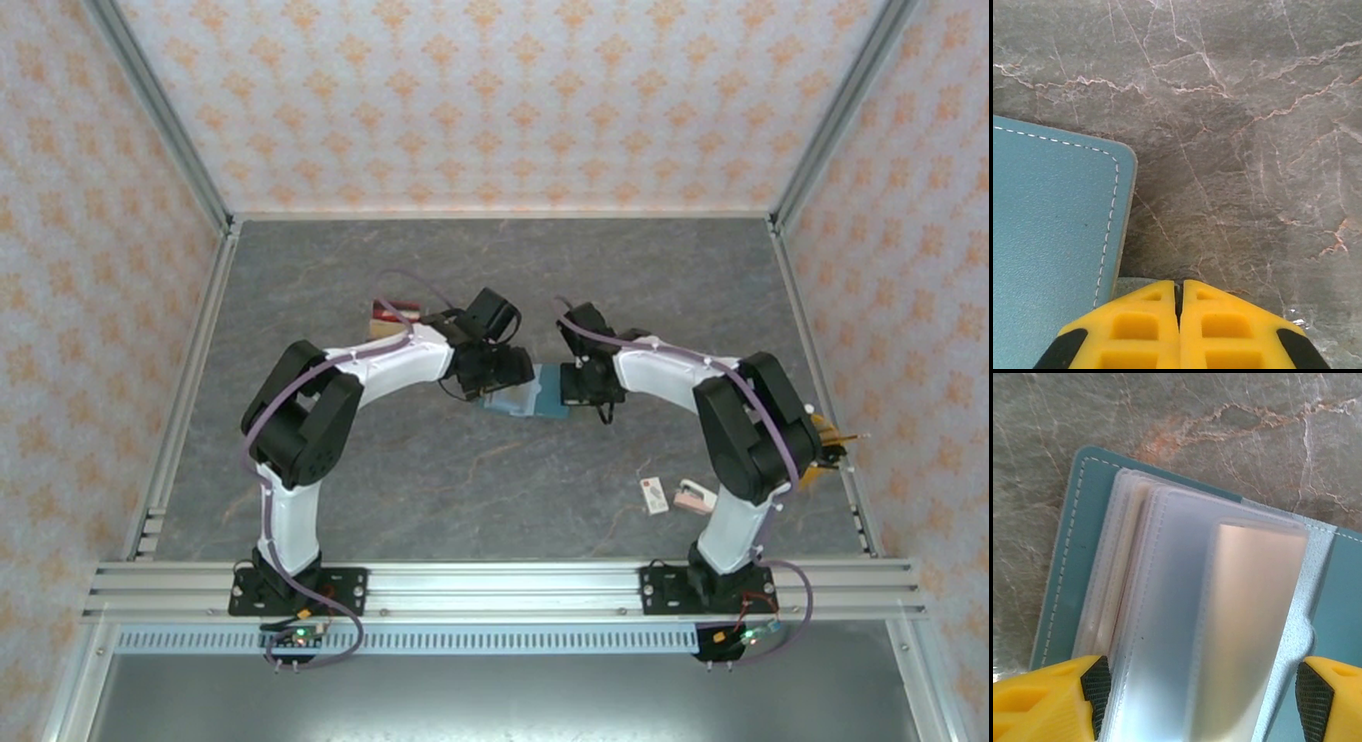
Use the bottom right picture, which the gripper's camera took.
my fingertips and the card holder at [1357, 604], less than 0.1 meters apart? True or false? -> true
